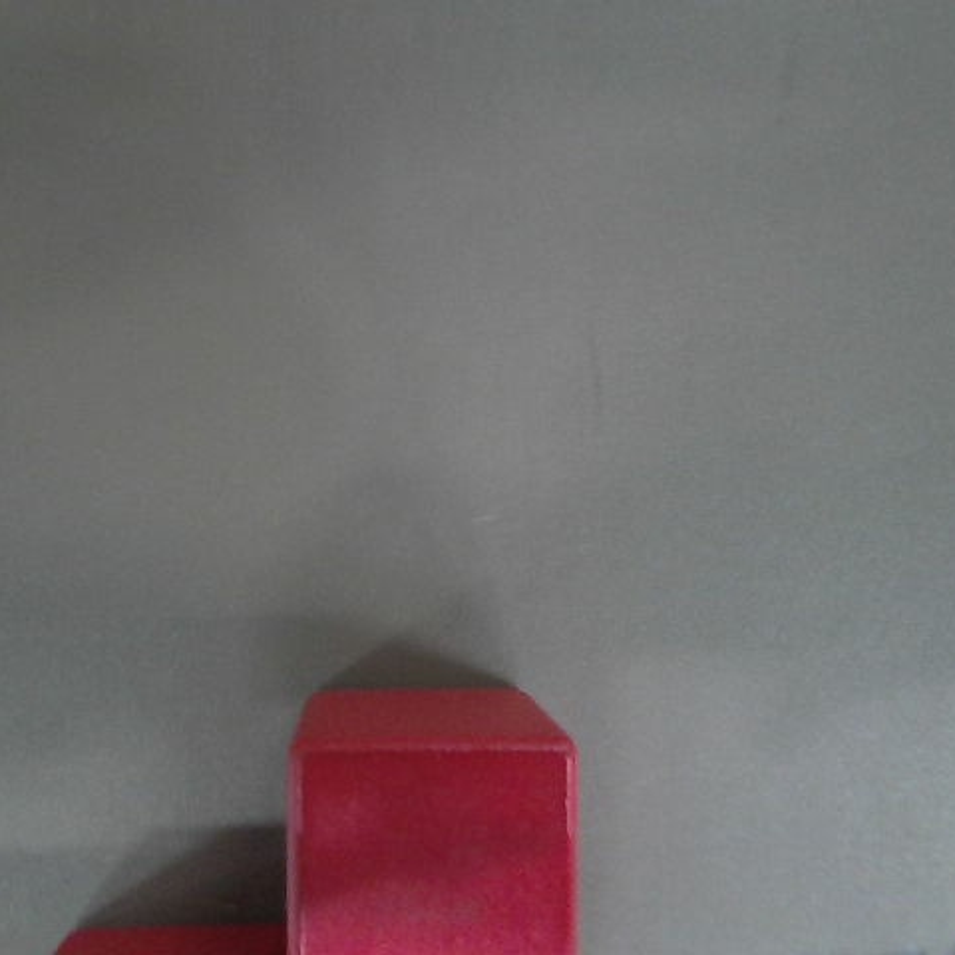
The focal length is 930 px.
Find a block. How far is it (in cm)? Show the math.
Position in the image: (432, 796)
Edge pixels: (289, 821), (575, 821)
Size in pixels = 575 − 289 = 286 px
Physical size ≈ 4.8 cm
Depth = focal length × physical size ÷ size in pixels = 930 × 4.8 ÷ 286 = 15.6 cm
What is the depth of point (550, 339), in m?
0.213
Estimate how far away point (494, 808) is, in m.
0.157
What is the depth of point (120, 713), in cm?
20.5
